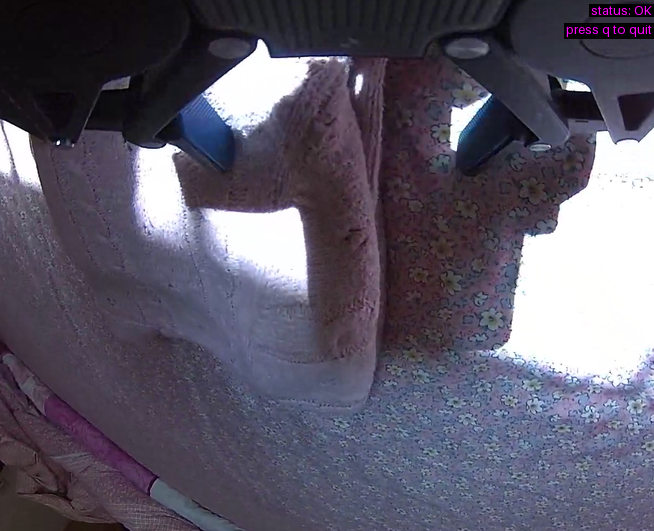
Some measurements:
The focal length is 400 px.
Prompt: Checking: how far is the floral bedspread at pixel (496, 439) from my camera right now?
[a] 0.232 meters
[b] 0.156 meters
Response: [a]

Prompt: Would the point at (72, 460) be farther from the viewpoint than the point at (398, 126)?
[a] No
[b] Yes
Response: [b]

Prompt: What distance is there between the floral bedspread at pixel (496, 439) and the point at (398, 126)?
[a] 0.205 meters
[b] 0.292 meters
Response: [a]

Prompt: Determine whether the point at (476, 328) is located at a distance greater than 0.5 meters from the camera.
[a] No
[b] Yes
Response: [a]

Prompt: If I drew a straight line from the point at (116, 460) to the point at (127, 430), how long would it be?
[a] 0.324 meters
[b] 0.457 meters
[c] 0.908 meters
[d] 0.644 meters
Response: [a]

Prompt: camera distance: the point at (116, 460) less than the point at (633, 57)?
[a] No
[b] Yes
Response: [a]

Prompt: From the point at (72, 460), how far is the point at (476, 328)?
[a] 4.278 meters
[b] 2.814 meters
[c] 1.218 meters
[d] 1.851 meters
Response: [c]

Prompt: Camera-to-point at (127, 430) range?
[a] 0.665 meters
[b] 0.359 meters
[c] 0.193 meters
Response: [a]

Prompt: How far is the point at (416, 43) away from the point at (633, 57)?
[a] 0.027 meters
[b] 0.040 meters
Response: [b]

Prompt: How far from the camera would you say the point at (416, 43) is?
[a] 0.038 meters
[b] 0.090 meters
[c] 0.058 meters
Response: [c]

